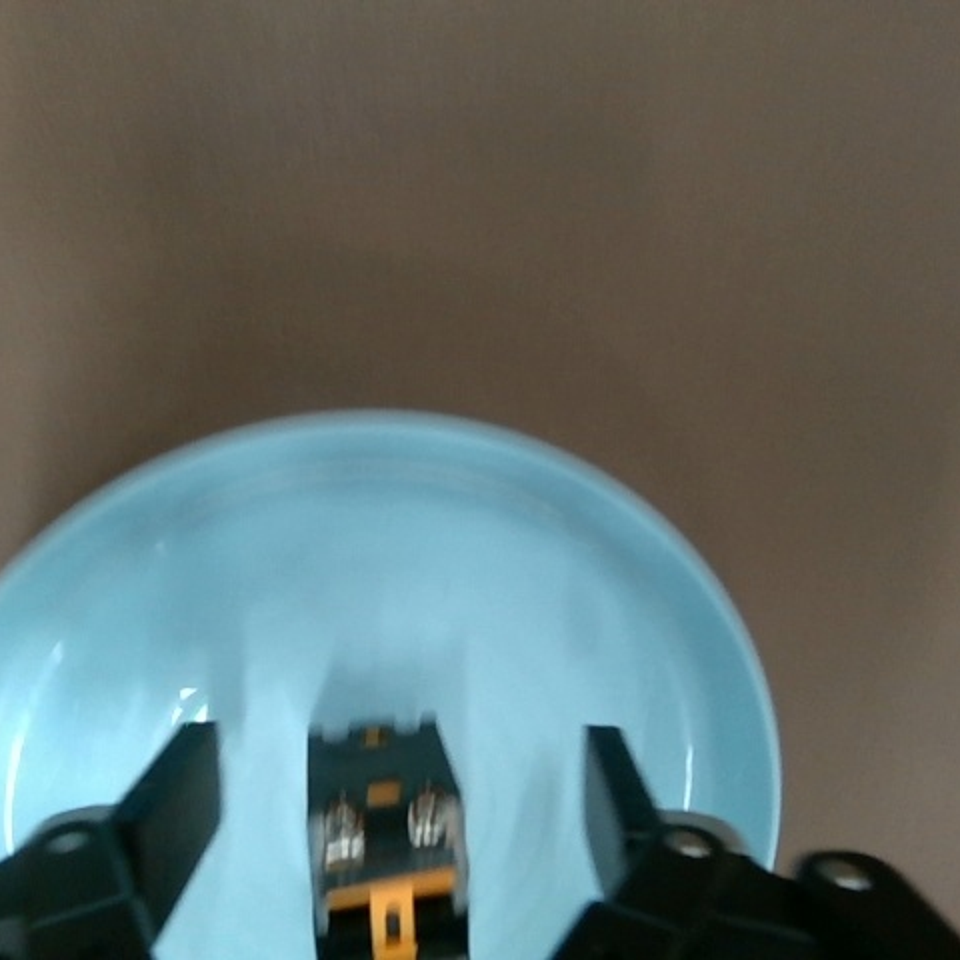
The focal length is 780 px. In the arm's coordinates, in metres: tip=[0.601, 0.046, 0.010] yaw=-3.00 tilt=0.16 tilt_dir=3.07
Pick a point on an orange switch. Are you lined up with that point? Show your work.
Orange switch: at (385, 833)
Where the gripper would land: (401, 781)
Offset right in the picture ~ -0.005 m
Offset up in the picture ~ 0.000 m
Picture right, in the arm's axes = (cos(yaw), sin(yaw)) = (cos(-3.00), sin(-3.00)) = (-0.990, -0.141)
Picture up, in the arm's axes = (-sin(yaw), cos(yaw)) = (0.141, -0.990)
Move = offset right * picture right + offset up * picture up = -0.005 * (-0.990, -0.141) + 0.000 * (0.141, -0.990) = (0.005, 0.001) m
Target = tip + move = (0.601, 0.046) + (0.005, 0.001) = (0.606, 0.047) m
Distance to move = sqrt(0.005**2 + 0.001**2) = 0.005 m
Lined up (within 0.02 m)? 0.005 < 0.02, so yes
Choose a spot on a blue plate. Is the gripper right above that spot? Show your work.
Blue plate: at (83, 581)
Where the gripper would land: (401, 781)
Offset right in the picture ~ -0.061 m
Offset up in the picture ~ 0.046 m
Picture right, in the arm's axes = (cos(yaw), sin(yaw)) = (cos(-3.00), sin(-3.00)) = (-0.990, -0.141)
Picture up, in the arm's axes = (-sin(yaw), cos(yaw)) = (0.141, -0.990)
Move = offset right * picture right + offset up * picture up = -0.061 * (-0.990, -0.141) + 0.046 * (0.141, -0.990) = (0.067, -0.037) m
Target = tip + move = (0.601, 0.046) + (0.067, -0.037) = (0.668, 0.009) m
Distance to move = sqrt(0.067**2 + (-0.037)**2) = 0.077 m
Lined up (within 0.02 m)? 0.077 >= 0.02, so no
